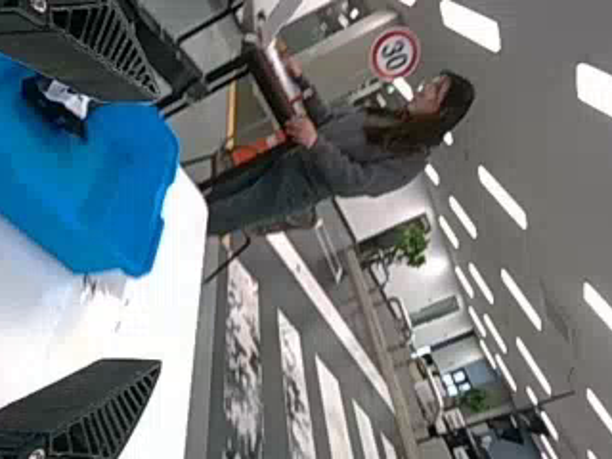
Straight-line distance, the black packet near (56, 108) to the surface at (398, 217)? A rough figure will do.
7.5 m
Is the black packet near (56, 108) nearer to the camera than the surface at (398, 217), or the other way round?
the black packet near (56, 108)
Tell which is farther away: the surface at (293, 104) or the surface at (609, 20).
the surface at (609, 20)
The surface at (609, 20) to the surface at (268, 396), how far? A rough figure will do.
3.0 m
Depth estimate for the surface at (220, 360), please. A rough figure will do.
2.2 m
